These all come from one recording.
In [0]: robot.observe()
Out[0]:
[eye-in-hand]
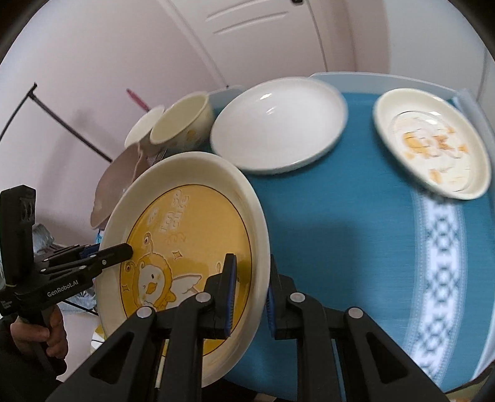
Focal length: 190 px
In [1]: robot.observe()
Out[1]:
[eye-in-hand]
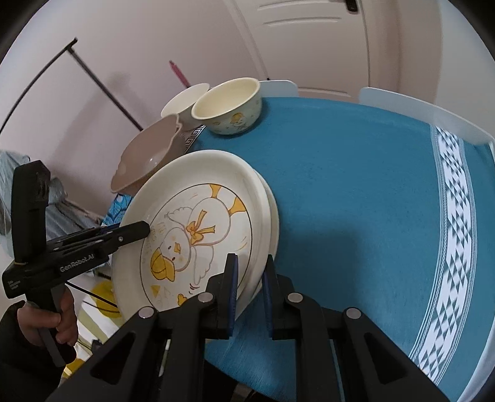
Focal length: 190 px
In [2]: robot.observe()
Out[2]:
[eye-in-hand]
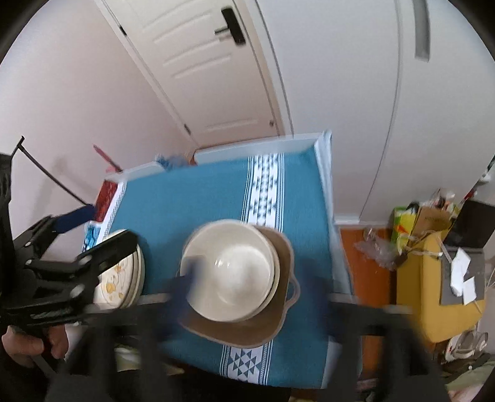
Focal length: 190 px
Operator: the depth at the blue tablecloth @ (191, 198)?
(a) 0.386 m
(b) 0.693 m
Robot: (a)
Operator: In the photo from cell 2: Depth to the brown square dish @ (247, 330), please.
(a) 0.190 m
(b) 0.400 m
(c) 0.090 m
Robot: (a)
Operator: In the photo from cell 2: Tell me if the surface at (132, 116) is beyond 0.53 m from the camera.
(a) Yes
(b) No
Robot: (a)
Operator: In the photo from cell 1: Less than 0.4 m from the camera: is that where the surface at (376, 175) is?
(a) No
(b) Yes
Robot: (b)
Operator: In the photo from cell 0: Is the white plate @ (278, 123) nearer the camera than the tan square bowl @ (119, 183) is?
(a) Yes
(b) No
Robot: (a)
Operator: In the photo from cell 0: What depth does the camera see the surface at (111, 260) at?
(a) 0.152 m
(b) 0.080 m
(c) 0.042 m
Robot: (a)
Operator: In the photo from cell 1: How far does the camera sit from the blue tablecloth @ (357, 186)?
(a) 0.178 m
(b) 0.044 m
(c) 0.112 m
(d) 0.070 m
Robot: (a)
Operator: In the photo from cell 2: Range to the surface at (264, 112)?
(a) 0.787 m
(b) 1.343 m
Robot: (b)
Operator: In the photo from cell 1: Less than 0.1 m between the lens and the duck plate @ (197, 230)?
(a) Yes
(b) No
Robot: (b)
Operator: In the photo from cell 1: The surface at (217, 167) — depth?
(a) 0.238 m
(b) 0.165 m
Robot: (b)
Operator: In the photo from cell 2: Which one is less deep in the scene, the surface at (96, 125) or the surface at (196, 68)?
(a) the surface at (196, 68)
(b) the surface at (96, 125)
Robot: (b)
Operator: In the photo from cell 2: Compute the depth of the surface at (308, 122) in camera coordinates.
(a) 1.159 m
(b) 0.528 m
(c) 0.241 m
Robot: (b)
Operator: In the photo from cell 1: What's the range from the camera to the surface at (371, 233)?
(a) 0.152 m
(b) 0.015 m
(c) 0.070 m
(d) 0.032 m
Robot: (a)
